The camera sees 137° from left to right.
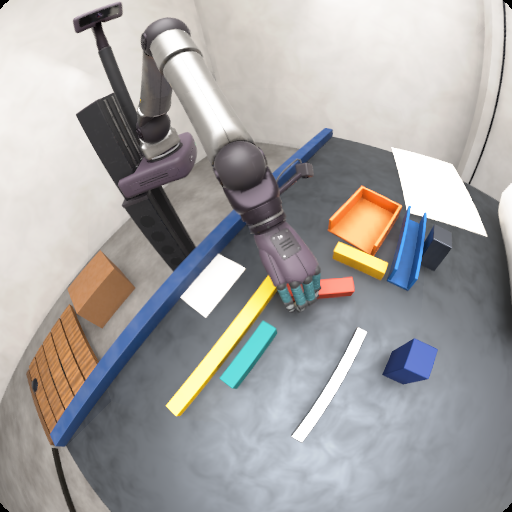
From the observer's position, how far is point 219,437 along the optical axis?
0.274m

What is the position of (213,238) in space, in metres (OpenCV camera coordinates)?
(-0.102, -0.042, 0.505)

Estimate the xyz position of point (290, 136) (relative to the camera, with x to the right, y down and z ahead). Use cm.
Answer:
(44.4, -153.6, 244.2)

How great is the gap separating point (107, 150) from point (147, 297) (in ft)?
4.158

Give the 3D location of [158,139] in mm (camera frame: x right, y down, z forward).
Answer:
(-312, -373, 567)

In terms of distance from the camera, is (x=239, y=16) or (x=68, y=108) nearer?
(x=68, y=108)

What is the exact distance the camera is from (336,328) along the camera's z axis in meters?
0.363

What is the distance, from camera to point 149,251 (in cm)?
183.1

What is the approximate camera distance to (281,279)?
306mm

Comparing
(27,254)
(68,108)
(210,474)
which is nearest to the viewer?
(210,474)

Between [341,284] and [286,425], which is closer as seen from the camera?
[286,425]

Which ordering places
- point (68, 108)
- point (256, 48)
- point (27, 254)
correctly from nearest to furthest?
point (68, 108), point (27, 254), point (256, 48)

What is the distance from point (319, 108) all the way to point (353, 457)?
265.2 centimetres

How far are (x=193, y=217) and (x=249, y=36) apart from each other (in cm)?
223.4

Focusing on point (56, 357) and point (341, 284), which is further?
point (56, 357)

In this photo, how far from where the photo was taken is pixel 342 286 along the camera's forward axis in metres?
0.379

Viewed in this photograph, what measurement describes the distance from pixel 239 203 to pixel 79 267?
256.1 centimetres

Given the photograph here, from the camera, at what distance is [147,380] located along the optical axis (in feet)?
1.152

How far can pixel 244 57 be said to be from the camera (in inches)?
70.55

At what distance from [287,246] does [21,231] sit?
2.467m

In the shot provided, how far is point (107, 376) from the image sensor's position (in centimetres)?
33.5

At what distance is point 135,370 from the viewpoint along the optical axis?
14.41 inches

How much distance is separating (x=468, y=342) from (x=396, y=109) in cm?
215.0
